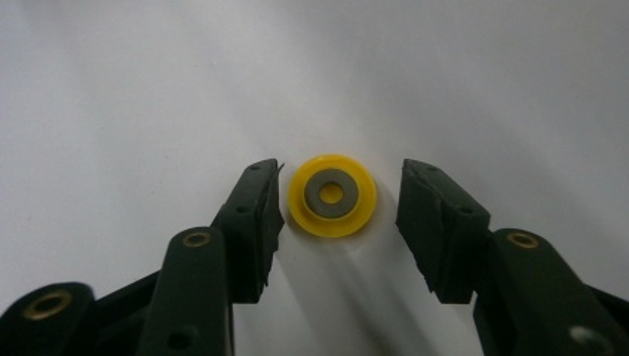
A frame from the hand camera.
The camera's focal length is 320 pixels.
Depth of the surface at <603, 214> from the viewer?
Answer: 10.3 cm from the camera.
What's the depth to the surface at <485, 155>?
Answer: Looks like 11.4 cm.
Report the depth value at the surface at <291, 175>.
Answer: It's about 11.8 cm away.
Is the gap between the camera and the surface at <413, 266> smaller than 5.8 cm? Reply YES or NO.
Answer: NO
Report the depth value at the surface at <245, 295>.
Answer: The camera is 7.6 cm from the surface at <245, 295>.
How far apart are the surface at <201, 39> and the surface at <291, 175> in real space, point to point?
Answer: The distance is about 8.2 cm.
